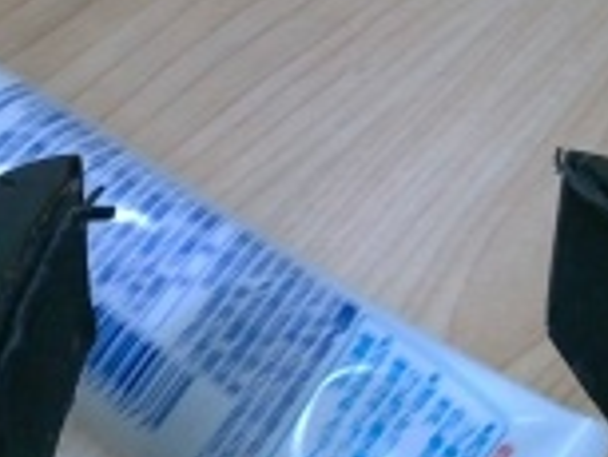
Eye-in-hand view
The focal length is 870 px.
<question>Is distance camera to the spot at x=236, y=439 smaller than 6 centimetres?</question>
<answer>No.</answer>
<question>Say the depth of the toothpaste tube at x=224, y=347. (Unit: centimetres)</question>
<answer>It's about 13.9 centimetres away.</answer>
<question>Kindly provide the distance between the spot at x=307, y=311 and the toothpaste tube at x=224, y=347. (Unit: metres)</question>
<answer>I get 0.015 metres.</answer>
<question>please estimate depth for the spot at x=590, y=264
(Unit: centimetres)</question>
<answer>The spot at x=590, y=264 sits about 9.4 centimetres away.</answer>
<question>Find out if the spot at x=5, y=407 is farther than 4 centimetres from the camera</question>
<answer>Yes.</answer>
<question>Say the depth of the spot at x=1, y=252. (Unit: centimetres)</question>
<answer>About 7.7 centimetres from the camera.</answer>
